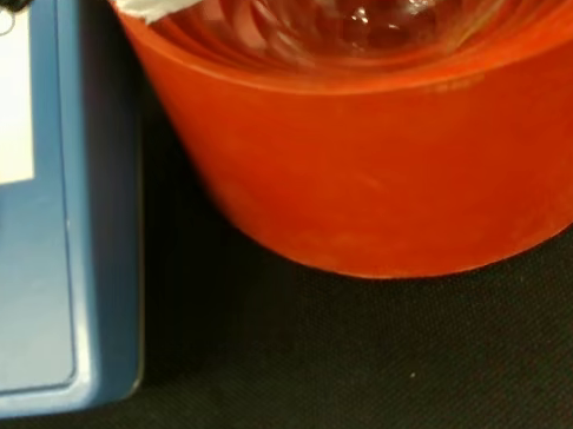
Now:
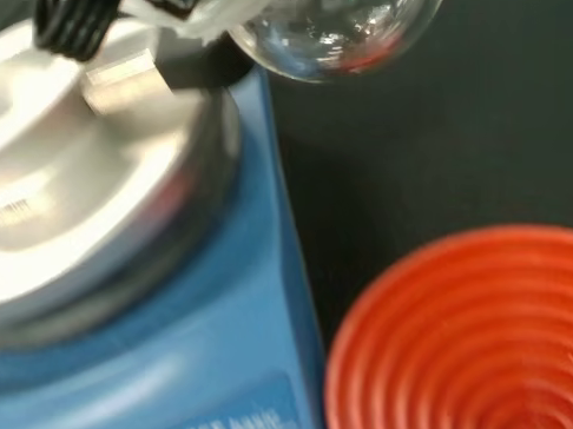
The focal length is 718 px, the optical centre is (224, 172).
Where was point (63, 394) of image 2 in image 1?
out of view
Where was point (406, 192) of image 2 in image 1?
out of view
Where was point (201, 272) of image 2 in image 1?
out of view
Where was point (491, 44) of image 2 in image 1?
out of view
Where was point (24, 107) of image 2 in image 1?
out of view
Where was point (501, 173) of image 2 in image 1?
out of view
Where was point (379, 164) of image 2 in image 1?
out of view
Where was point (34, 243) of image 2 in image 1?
out of view
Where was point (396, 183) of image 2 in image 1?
out of view
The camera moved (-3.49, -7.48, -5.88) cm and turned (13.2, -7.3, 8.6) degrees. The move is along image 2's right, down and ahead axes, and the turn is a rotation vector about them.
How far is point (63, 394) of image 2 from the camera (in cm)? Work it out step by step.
In image 1: out of view, so can't triangulate
Depth by eye ≈ 22.7 cm
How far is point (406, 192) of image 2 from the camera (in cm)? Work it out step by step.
In image 1: out of view, so can't triangulate
Depth by eye ≈ 29.8 cm
